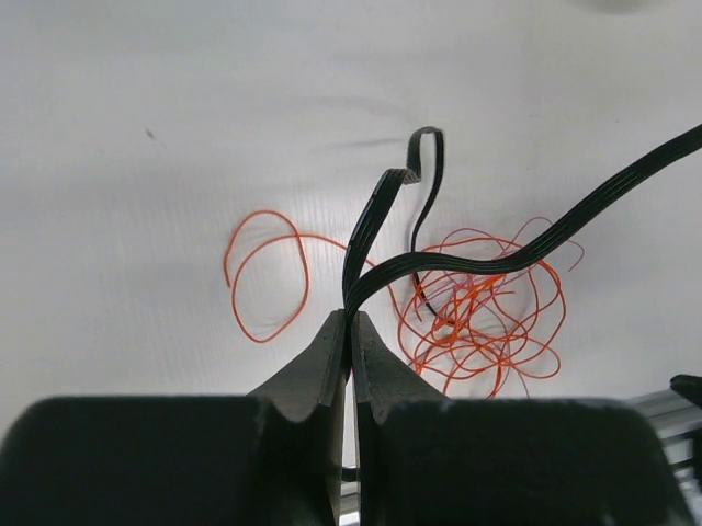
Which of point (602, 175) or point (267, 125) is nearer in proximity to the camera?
point (267, 125)

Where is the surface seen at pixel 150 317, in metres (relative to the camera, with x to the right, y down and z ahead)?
(-0.143, 0.033, 0.302)

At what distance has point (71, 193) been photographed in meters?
0.28

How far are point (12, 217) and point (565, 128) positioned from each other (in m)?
0.42

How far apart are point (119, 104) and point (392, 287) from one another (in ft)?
0.76

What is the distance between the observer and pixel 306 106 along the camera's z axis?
31.3 cm

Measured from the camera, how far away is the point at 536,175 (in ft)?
1.19

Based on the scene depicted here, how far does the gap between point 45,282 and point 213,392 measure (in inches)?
5.34

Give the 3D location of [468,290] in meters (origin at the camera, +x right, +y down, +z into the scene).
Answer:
(0.096, 0.017, 0.357)

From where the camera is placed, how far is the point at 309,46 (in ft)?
1.01

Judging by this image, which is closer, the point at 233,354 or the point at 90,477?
the point at 90,477

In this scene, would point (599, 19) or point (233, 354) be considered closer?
point (233, 354)

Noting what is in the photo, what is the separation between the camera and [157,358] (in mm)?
306

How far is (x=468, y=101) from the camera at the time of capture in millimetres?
342

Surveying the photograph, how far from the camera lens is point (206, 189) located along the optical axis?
30.2 centimetres

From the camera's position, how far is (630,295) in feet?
1.30

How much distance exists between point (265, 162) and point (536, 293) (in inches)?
9.90

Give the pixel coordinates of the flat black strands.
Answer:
(439, 263)
